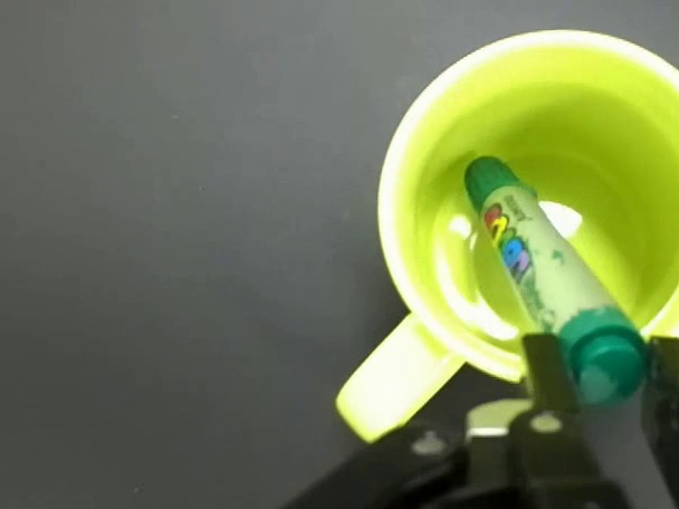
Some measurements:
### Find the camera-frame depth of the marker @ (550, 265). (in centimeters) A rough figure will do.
Depth: 20 centimeters.

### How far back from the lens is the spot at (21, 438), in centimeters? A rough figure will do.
About 31 centimeters from the camera.

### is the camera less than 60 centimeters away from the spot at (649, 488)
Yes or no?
yes

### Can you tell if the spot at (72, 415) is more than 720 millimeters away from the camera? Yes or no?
no

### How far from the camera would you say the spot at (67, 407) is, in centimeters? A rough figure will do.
Roughly 31 centimeters from the viewpoint.

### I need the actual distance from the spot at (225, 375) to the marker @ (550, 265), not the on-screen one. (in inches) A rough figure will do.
It comes to 6 inches.

